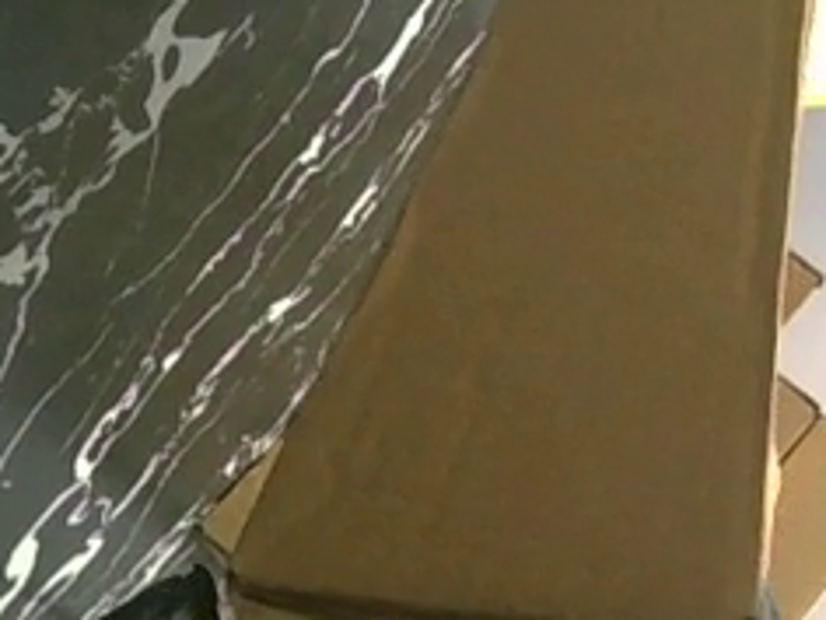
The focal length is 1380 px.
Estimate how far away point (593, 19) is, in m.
0.195
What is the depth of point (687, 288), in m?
0.153
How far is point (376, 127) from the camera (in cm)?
37.5
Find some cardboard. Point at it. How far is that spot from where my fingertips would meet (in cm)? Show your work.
Where the fingertips would meet: pixel (521, 608), depth: about 14.9 cm
Cardboard: pixel (505, 537), depth: about 12.7 cm
Ahead = object depth - fingertip depth = 12.7 - 14.9 = -2.2 cm
Right of the fingertips: about -0.1 cm
Down from the fingertips: about -0.9 cm
Total distance = sqrt(ahead^2 + right^2 + down^2) = sqrt((-2.2)^2 + (-0.1)^2 + (-0.9)^2) = 2.4 cm
